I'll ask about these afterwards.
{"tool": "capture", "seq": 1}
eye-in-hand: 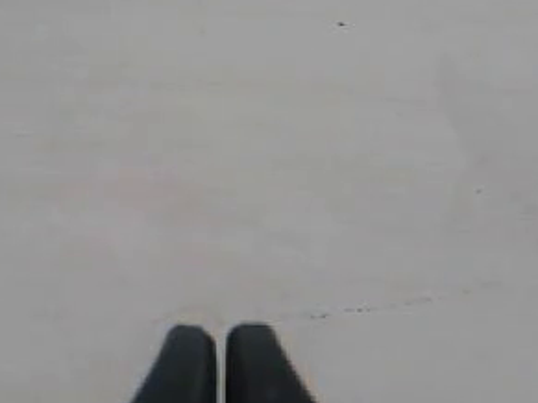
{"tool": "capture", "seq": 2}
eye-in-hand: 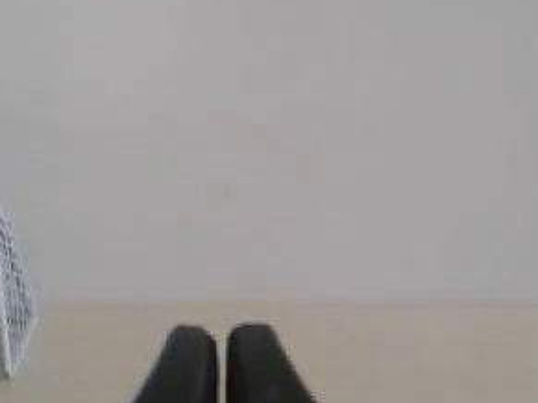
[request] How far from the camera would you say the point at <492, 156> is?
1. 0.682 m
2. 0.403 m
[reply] 1
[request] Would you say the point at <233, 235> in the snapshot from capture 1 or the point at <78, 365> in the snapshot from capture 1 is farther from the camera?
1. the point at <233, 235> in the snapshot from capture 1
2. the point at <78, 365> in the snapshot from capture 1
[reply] 1
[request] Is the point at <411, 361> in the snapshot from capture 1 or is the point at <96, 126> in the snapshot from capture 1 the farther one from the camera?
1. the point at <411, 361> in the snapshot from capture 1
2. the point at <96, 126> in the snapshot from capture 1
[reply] 2
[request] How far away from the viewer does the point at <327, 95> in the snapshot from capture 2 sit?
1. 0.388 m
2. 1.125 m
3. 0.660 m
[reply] 3
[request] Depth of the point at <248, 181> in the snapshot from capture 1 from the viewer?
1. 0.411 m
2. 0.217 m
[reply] 1
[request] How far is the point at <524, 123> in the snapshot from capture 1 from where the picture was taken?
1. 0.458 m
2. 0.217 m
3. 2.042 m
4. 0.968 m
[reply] 1
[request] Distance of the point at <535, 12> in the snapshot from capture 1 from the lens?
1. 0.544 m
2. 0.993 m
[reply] 1
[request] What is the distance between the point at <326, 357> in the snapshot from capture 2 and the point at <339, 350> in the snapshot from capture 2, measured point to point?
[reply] 0.013 m
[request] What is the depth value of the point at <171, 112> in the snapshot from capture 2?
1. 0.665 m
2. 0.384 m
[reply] 1
